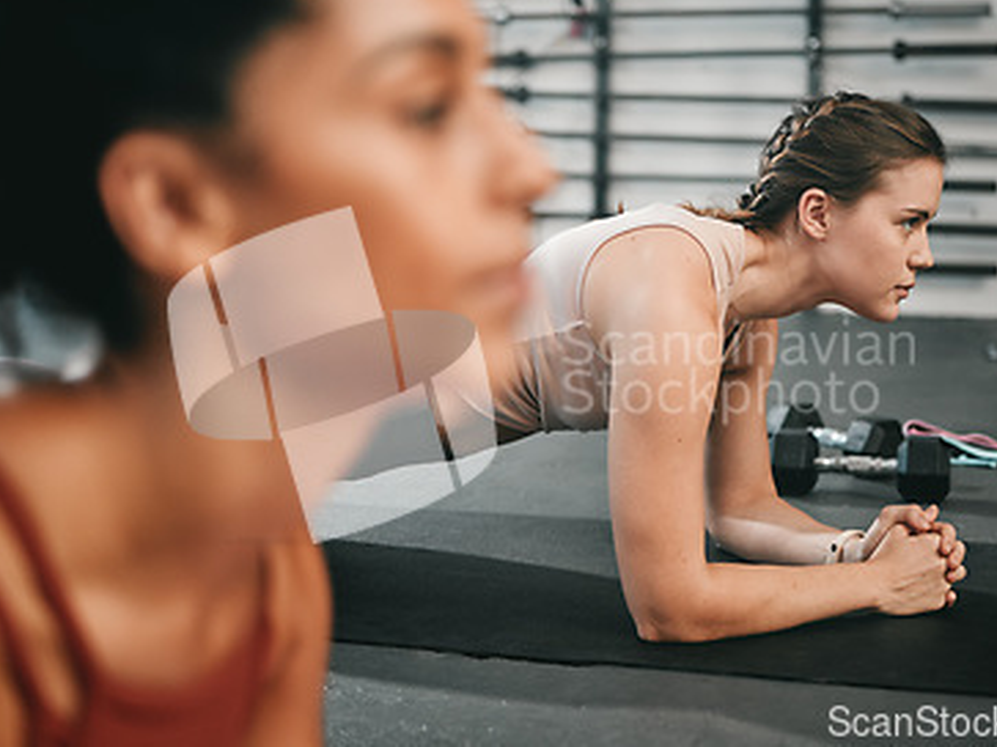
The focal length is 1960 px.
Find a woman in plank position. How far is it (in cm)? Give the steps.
Position in the image: (712, 363)
Edge pixels: (690, 638), (795, 111)
Size in the image = √((795 - 690)² + (638 - 111)²) = 537 px
Physical size ≈ 67.7 cm
Depth = focal length · physical size / size in the image = 1960 · 67.7 / 537 = 247.1 cm
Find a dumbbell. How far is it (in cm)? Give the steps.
Position in the image: (907, 465)
Edge pixels: (773, 460), (948, 470)
Size in the image = √((948 - 773)² + (470 - 460)²) = 175 px
Physical size ≈ 28.4 cm
Depth = focal length · physical size / size in the image = 1960 · 28.4 / 175 = 318.1 cm
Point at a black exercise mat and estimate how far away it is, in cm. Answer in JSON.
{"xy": [611, 638], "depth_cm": 249.0}
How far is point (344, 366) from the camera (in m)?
1.200
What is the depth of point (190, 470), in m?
1.230
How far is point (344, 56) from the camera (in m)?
1.183
